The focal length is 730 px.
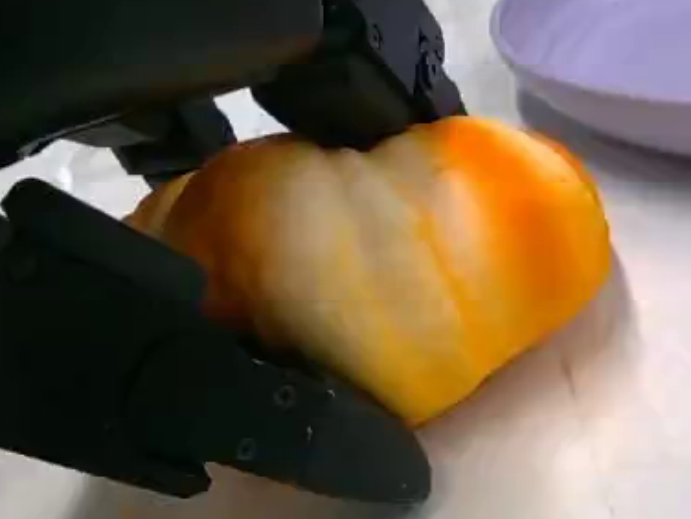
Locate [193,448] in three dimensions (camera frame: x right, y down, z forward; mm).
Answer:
(-20, 25, 96)

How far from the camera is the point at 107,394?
9.0 cm

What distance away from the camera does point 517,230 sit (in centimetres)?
12.7

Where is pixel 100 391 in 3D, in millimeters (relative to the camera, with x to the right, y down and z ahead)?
(-31, 16, 90)

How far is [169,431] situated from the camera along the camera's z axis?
94mm

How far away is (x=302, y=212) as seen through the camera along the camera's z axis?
11.9cm

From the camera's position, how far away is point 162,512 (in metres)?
0.15

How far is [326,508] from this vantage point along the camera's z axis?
13.8 centimetres

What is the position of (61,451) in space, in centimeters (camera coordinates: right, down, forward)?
(-3.5, 2.3, 8.8)

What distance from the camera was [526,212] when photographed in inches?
5.03

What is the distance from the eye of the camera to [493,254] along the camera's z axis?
12.4 centimetres

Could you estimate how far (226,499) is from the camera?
146 mm
